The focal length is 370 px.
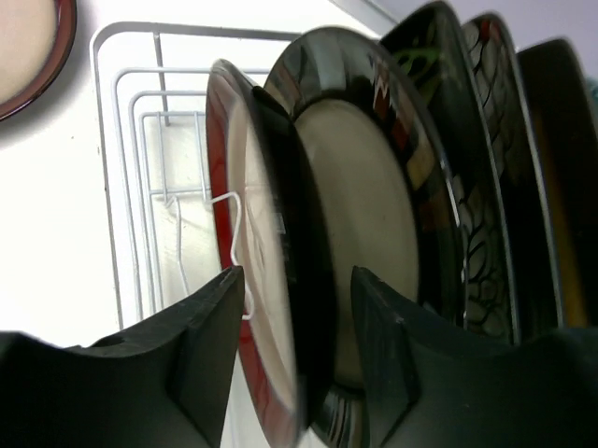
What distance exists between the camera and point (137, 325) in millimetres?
87

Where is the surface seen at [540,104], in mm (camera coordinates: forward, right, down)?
(172, 115, -56)

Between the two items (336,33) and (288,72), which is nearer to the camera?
(336,33)

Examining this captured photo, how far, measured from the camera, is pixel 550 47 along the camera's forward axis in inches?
6.48

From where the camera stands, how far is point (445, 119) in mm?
161

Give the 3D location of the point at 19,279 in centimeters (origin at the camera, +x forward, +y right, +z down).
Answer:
(26.5, -20.1, 4.2)

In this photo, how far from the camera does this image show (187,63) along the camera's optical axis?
1.035ft

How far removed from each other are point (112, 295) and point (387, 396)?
0.258 metres

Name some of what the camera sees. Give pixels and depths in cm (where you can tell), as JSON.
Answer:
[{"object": "rack", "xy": [131, 187], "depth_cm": 29.4}, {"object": "red-rimmed plate", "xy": [245, 280]}]

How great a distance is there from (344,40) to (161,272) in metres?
0.223

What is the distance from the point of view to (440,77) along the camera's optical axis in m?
0.161

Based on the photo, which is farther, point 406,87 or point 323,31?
point 323,31

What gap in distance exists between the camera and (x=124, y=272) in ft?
0.941

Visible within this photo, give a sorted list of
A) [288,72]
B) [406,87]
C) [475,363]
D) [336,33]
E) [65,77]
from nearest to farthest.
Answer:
[475,363]
[406,87]
[336,33]
[288,72]
[65,77]

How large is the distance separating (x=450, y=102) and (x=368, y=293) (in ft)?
0.322

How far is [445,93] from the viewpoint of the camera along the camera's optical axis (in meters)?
0.160

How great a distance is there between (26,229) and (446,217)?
0.289 meters

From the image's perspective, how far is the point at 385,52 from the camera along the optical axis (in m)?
0.140
